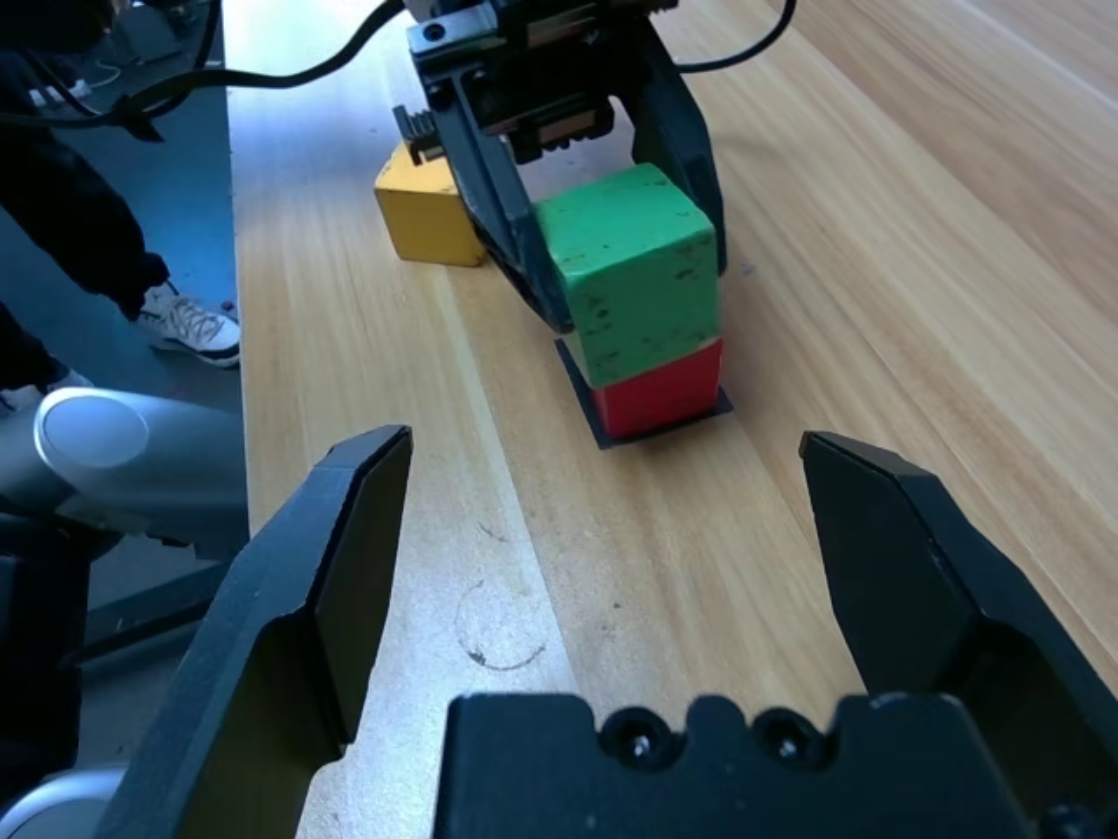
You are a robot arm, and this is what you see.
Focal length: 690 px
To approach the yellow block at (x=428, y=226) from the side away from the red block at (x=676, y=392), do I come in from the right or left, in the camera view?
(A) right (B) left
(B) left
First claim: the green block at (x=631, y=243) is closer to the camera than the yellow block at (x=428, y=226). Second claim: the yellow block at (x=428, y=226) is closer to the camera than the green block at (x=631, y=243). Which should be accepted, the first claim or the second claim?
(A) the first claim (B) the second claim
(A) the first claim
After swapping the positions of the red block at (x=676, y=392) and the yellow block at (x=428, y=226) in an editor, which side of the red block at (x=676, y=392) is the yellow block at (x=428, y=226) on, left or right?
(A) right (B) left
(A) right
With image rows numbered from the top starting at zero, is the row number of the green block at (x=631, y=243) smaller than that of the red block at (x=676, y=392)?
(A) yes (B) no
(A) yes
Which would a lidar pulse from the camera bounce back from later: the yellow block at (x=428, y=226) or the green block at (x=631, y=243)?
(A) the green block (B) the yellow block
(B) the yellow block
